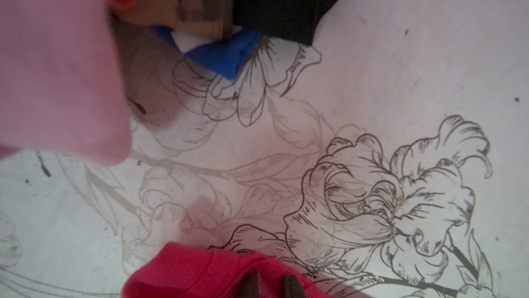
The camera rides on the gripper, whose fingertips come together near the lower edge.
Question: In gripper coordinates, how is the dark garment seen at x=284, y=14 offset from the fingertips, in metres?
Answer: 0.004 right / 0.100 up / 0.019 forward

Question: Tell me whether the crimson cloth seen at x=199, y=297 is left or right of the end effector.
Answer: left

